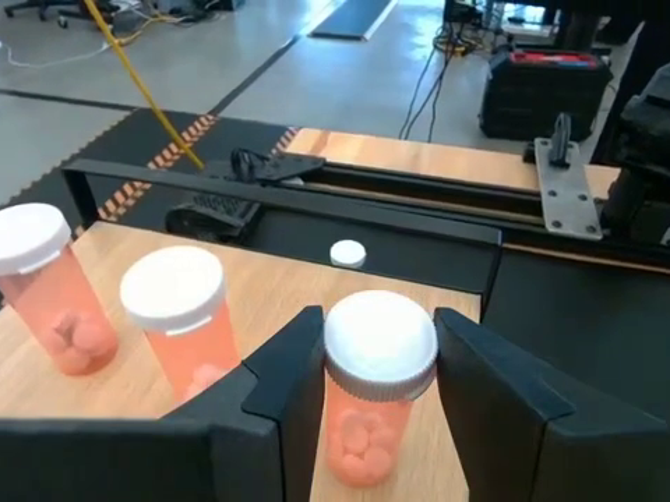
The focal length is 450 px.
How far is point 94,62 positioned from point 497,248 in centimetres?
371.7

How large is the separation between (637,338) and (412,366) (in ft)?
1.152

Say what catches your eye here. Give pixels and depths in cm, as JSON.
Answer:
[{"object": "pink bottle", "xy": [370, 384], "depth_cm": 9.9}]

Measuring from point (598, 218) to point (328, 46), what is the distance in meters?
3.305

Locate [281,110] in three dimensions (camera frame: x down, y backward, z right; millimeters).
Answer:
(-800, -2585, -307)

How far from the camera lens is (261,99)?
2699 millimetres

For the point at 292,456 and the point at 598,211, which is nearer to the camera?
the point at 292,456

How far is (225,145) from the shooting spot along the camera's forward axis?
2270mm

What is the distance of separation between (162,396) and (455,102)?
2.772m

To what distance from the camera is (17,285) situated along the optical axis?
0.132 m

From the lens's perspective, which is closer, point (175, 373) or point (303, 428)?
point (303, 428)

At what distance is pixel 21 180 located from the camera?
81.00 inches

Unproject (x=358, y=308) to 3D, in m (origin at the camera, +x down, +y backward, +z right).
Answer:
(0.014, -0.112, 0.006)

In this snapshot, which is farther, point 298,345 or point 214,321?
point 214,321

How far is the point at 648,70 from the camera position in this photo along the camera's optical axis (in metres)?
0.753

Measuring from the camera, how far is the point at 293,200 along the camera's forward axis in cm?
19.7

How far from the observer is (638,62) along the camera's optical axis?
0.755 metres

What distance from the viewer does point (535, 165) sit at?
0.560 metres
